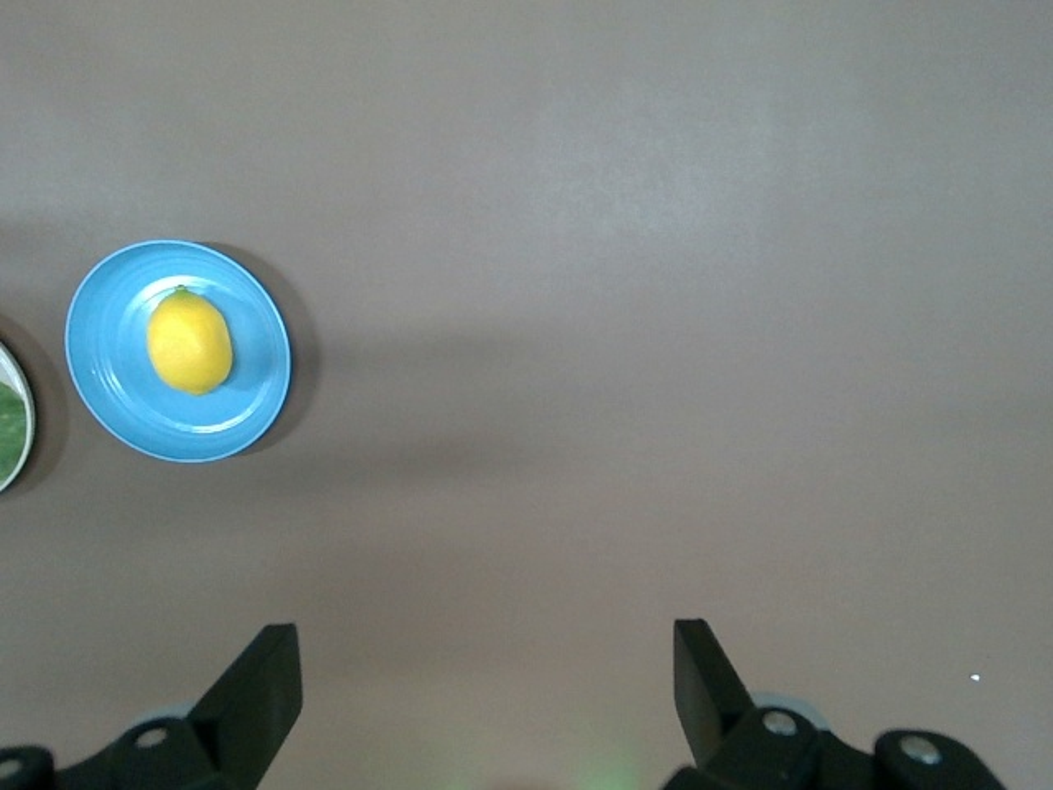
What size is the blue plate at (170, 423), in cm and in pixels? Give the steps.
Actual span: about 19.7 cm
Edges: (66, 351), (290, 351)
Span in the image = 290 - 66 = 224 px
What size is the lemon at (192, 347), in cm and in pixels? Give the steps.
Actual span: about 7.7 cm
Edges: (155, 309), (224, 379)
Span in the image = sqrt((224 - 155)^2 + (379 - 309)^2) = 98 px
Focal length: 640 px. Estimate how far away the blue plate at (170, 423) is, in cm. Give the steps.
Distance = focal length * actual span / span in the image = 640 * 19.7 / 224 = 56.3 cm
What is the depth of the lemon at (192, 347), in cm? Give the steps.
Distance = focal length * actual span / span in the image = 640 * 7.7 / 98 = 50.3 cm
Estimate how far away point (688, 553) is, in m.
0.613
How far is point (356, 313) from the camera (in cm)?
56.9
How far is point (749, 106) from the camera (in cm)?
52.9
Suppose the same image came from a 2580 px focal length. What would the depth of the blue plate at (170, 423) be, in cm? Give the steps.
Distance = focal length * actual span / span in the image = 2580 * 19.7 / 224 = 226.9 cm
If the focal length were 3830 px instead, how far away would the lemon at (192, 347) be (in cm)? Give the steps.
Distance = focal length * actual span / span in the image = 3830 * 7.7 / 98 = 300.9 cm
